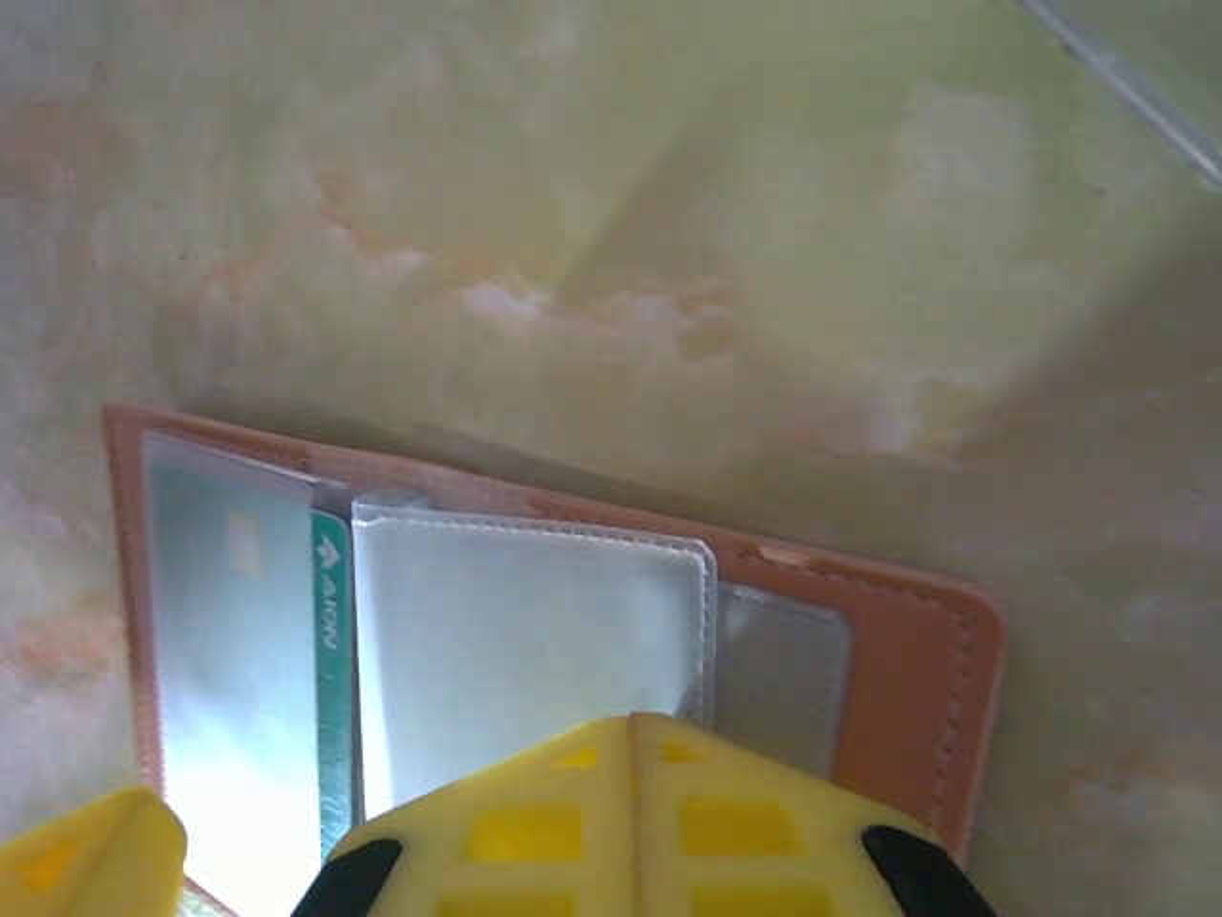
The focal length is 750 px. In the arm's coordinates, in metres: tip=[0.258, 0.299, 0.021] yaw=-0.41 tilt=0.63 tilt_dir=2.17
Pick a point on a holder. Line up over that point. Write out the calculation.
Holder: at (917, 650)
Spot straight below the gripper: (663, 723)
Offset right in the image ~ 0.033 m
Offset up in the image ~ 0.015 m
Image right, in the arm's axes = (cos(yaw), sin(yaw)) = (cos(-0.41), sin(-0.41)) = (0.917, -0.399)
Image up, in the arm's axes = (-sin(yaw), cos(yaw)) = (0.399, 0.917)
Move = offset right * image right + offset up * image up = 0.033 * (0.917, -0.399) + 0.015 * (0.399, 0.917) = (0.036, 0.001) m
Goal = tip + move = (0.258, 0.299) + (0.036, 0.001) = (0.294, 0.300) m
Distance to move = sqrt(0.036**2 + 0.001**2) = 0.036 m
Lined up before moving (within 0.02 m)? 0.036 >= 0.02, so no
